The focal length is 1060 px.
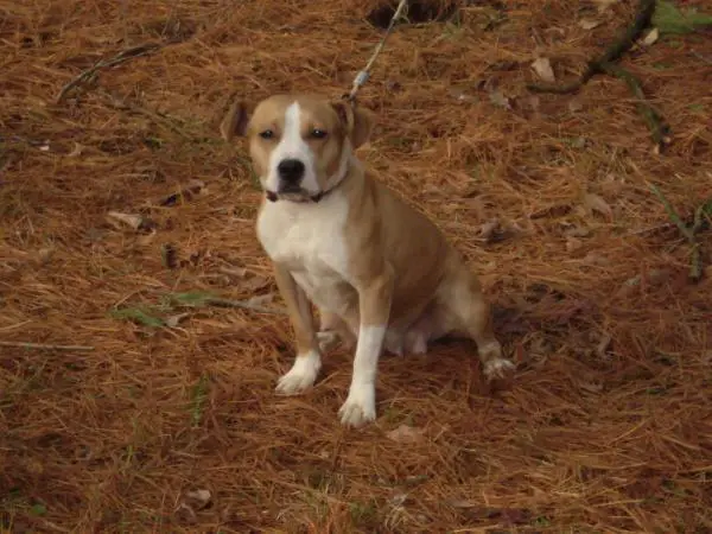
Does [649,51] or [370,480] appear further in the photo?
[649,51]

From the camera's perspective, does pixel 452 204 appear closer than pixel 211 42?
Yes

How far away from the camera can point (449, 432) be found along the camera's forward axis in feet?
13.1

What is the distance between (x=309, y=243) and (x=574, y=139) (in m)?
2.68

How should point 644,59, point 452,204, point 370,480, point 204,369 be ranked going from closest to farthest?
1. point 370,480
2. point 204,369
3. point 452,204
4. point 644,59

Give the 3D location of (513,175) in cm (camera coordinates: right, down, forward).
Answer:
(88, -51, 593)

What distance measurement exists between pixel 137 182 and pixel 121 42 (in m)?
1.70

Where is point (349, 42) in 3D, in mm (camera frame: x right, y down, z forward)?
(-44, -1504, 7098)

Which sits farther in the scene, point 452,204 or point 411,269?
point 452,204

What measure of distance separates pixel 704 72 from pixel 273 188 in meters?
3.81

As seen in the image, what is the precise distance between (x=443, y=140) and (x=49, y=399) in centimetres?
293

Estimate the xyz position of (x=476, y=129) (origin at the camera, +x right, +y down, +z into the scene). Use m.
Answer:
(0.70, -0.80, 6.18)

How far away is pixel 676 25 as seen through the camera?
268 inches

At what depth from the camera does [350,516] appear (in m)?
3.44

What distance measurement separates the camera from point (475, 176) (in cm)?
594

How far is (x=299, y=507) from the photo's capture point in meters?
3.54

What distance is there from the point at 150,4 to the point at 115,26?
36 centimetres

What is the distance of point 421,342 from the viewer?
4.63 meters

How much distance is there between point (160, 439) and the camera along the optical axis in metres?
3.91

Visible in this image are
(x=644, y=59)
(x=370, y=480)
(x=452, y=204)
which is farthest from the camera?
(x=644, y=59)

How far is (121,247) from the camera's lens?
5.42 meters

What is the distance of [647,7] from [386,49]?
1.72 m

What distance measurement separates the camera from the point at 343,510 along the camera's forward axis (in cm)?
347
